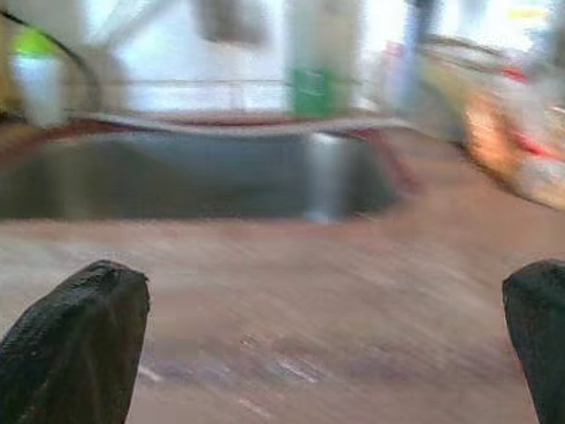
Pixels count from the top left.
sensor-to-surface at (473, 176) distance ... 48.4 centimeters
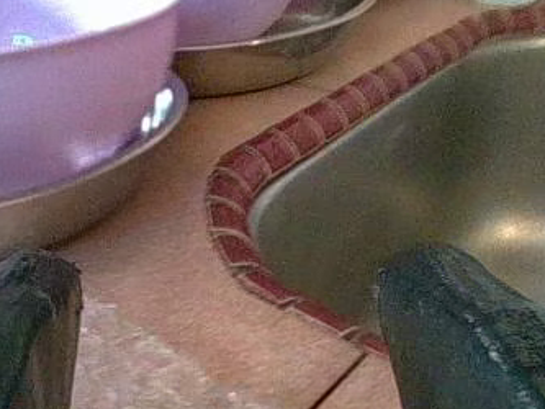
sensor-to-surface at (447, 62) distance ... 38.5 centimeters
